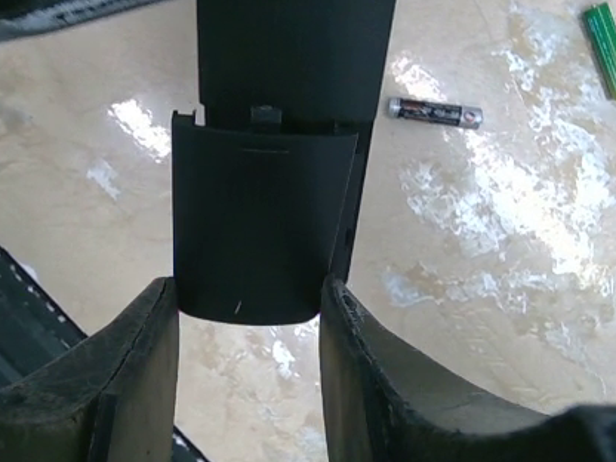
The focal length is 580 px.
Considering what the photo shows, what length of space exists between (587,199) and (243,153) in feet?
0.721

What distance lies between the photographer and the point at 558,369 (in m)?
0.299

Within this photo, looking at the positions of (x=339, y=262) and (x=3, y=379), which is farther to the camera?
(x=3, y=379)

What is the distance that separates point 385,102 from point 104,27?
0.142 meters

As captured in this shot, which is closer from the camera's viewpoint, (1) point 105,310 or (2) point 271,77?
(2) point 271,77

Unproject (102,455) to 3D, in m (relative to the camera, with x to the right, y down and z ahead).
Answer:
(-0.023, 0.026, 0.065)

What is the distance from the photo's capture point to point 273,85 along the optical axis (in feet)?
0.380

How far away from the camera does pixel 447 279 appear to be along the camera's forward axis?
29.4 centimetres

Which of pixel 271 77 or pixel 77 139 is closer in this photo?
pixel 271 77

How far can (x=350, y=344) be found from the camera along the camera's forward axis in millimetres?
100

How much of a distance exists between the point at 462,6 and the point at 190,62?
0.130 m

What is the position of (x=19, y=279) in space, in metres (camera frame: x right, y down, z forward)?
(-0.155, 0.026, 0.301)

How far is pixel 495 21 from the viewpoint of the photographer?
10.71 inches

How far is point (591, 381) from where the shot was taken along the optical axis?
29.9cm

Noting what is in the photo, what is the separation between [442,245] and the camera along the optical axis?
291 mm

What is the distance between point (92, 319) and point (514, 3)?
0.260 metres

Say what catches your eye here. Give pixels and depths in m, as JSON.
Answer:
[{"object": "back cover", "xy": [259, 221], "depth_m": 0.127}]

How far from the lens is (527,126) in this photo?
280 mm
